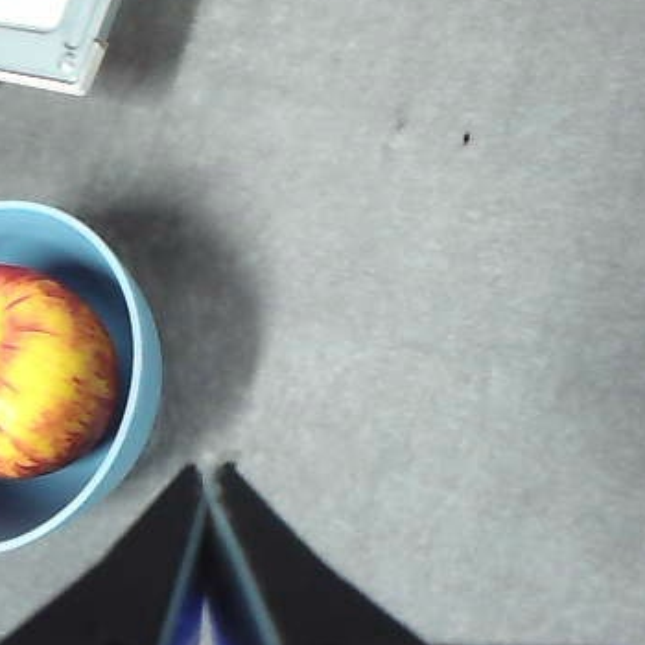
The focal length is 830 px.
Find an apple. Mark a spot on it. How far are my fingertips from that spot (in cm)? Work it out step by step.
Where the fingertips would meet: at (210, 483), depth ≈ 13.4 cm
Apple: at (2, 358), depth ≈ 27.0 cm
Forward = object depth − fingertip depth = 27.0 − 13.4 = 13.6 cm
Right of the fingertips ≈ -6.8 cm
Down from the fingertips ≈ -1.5 cm
Total distance = √(forward² + right² + down²) = √(13.6² + (-6.8)² + (-1.5)²) = 15.3 cm
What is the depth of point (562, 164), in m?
0.28
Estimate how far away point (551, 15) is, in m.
0.29
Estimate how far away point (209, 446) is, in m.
0.31
